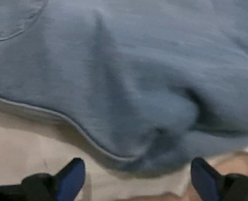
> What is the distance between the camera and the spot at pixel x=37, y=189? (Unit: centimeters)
8.5 cm.
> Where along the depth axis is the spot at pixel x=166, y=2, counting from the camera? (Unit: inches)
9.5 in.
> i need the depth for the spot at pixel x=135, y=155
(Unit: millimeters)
165 mm.
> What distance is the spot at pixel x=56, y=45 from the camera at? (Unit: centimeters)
19.8 cm.
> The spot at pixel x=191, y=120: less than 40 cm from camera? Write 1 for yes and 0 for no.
1
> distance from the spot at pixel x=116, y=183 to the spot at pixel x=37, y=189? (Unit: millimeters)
95 mm.
